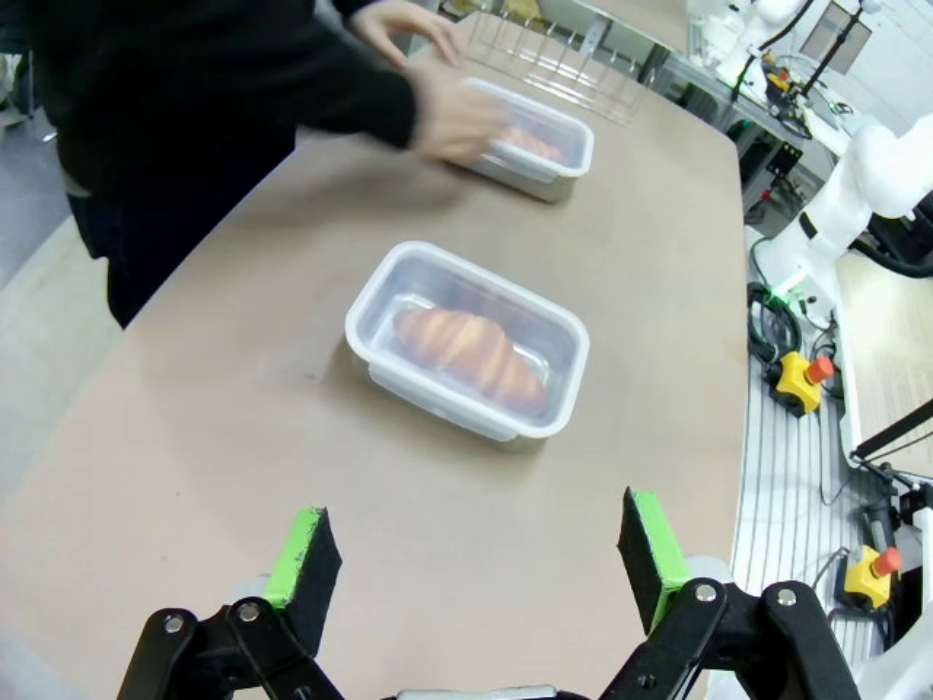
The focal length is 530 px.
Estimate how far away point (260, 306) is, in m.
0.452
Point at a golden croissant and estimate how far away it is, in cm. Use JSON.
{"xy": [468, 349], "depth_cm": 44.2}
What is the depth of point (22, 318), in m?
1.173
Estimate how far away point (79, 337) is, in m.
1.213
